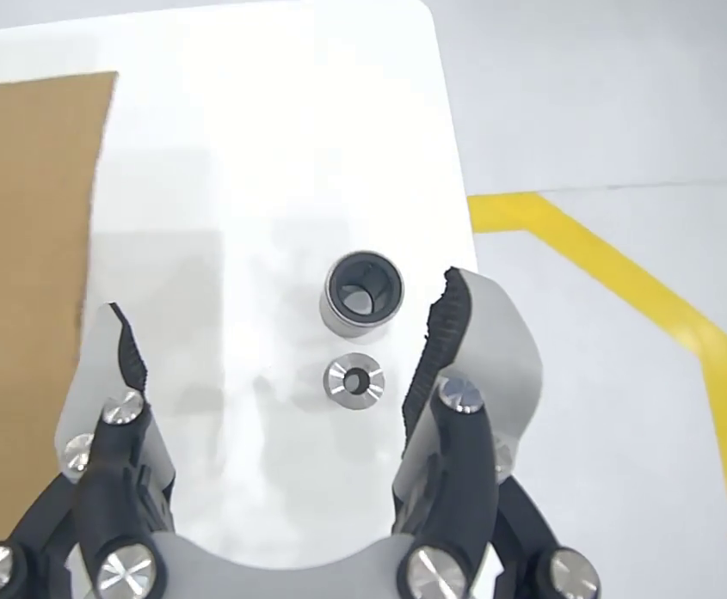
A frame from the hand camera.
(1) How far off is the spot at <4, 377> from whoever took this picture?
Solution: Approx. 14 centimetres.
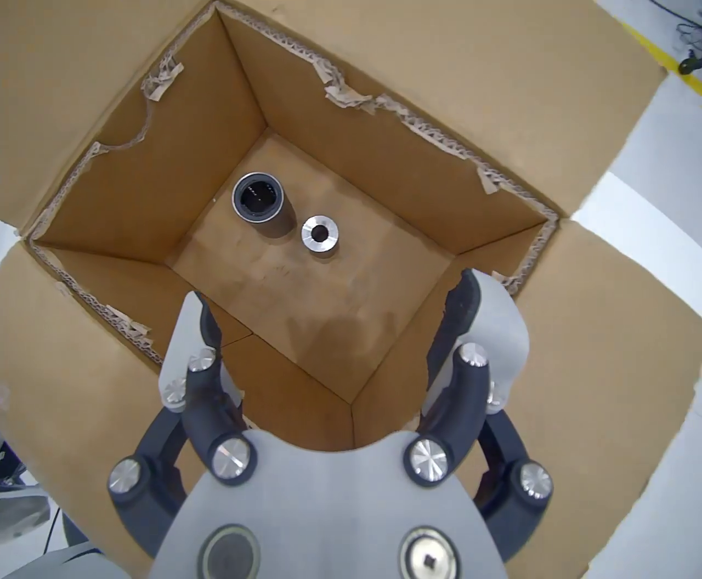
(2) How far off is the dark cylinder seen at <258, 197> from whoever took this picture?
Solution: Approx. 27 centimetres.
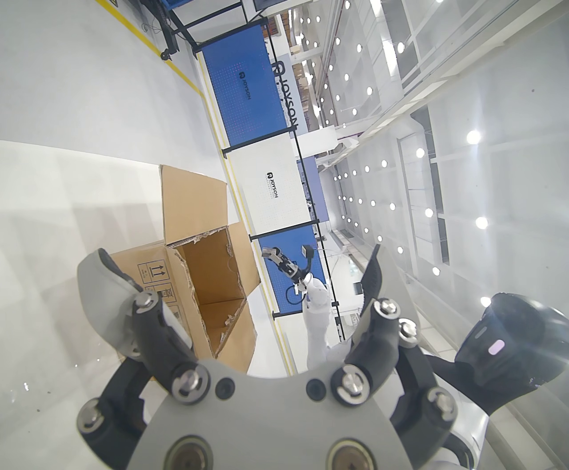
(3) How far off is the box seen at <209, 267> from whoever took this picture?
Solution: Approx. 64 centimetres.
